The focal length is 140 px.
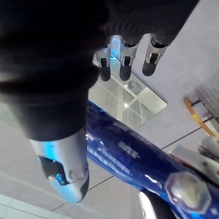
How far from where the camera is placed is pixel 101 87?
1.817ft

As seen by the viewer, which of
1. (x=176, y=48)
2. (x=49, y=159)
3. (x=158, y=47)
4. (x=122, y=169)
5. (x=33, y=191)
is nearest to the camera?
(x=49, y=159)

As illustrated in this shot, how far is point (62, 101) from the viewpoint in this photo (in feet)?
0.174

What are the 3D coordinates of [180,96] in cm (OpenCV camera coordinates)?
(28.1, -5.4, 56.7)

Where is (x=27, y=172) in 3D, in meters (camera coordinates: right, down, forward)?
(-0.533, 0.411, 0.863)

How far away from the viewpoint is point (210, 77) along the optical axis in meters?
0.519

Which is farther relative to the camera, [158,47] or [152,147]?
[158,47]

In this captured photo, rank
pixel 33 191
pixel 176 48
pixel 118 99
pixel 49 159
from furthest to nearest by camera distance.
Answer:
1. pixel 33 191
2. pixel 118 99
3. pixel 176 48
4. pixel 49 159

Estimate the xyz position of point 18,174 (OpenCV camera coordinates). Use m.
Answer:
(-0.604, 0.428, 0.877)

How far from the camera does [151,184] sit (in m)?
0.090

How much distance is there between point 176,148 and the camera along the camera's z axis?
0.097 metres

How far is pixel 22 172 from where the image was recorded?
0.865 metres

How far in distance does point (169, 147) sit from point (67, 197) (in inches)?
29.66

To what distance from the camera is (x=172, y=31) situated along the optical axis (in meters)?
0.084

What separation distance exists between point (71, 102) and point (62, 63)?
1.5 centimetres

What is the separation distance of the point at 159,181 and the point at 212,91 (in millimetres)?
601

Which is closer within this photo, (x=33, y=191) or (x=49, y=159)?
(x=49, y=159)

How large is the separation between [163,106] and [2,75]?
2.008 feet

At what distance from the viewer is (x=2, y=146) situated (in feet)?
2.390

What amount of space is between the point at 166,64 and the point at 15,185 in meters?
1.224

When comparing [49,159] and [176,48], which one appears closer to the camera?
[49,159]

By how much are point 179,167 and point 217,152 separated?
33 millimetres

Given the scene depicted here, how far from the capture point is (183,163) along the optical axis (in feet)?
0.313
